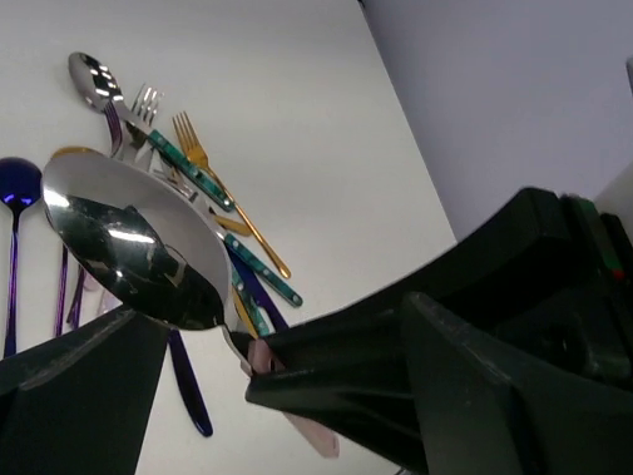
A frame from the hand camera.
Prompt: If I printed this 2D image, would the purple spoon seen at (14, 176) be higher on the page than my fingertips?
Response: yes

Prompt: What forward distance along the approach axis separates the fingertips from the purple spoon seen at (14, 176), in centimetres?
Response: 21.5 centimetres

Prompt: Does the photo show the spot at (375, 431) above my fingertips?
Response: no

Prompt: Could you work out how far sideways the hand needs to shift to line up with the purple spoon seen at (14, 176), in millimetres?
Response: 234 millimetres to the left

